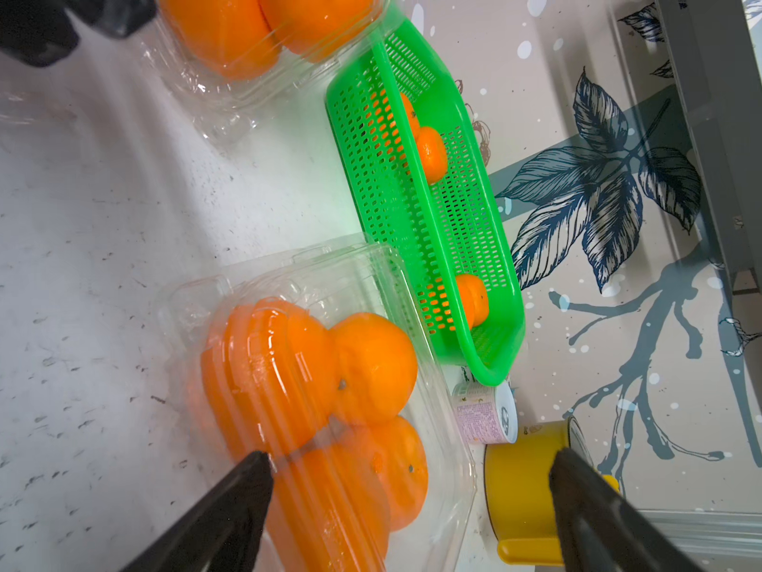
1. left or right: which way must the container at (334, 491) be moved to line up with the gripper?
right
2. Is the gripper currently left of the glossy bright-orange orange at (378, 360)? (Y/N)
N
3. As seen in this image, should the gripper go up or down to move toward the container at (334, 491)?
down
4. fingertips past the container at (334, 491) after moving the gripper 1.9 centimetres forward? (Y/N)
N
